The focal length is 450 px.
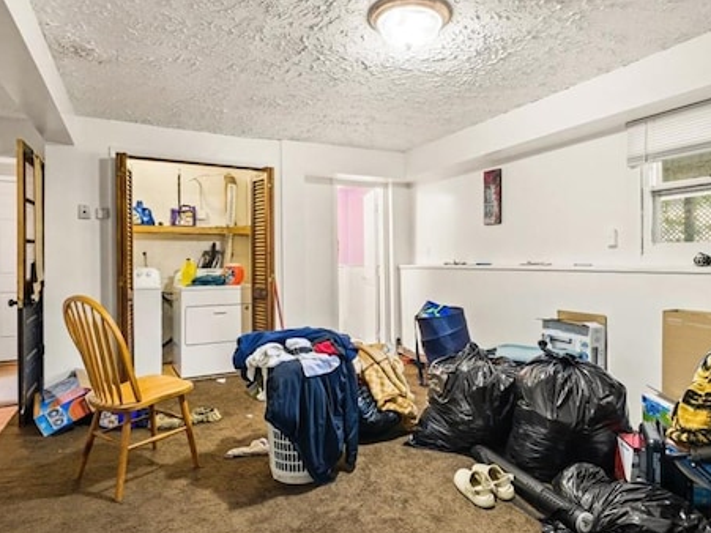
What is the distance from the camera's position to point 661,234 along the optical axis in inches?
113

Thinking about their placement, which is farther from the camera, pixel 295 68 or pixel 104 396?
pixel 295 68

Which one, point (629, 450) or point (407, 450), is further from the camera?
point (407, 450)

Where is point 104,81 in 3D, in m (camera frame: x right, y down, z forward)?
(-1.66, -1.23, 3.00)

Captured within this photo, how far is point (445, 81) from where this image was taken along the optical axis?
9.91ft

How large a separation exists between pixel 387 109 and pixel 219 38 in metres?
1.54

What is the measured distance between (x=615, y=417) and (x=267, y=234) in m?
3.16

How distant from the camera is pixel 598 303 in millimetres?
2967

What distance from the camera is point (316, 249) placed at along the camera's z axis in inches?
190

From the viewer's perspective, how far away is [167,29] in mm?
2323

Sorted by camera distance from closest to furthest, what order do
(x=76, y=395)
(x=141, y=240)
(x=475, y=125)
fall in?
(x=76, y=395), (x=475, y=125), (x=141, y=240)

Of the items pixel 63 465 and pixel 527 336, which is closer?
pixel 63 465

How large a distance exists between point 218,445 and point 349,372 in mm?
1018

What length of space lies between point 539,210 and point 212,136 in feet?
9.87

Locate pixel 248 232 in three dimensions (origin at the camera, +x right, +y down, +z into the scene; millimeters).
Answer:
(-1195, -381, 5046)

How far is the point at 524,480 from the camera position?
6.87 ft

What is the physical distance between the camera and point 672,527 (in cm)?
154

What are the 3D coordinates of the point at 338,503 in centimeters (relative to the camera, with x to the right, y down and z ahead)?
(-8, 108, 208)

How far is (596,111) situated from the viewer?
2.93 meters

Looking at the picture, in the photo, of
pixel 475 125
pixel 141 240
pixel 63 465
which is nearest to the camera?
pixel 63 465

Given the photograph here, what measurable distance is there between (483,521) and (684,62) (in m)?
2.60

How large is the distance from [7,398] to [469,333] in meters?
3.95

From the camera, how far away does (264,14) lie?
2.18 metres
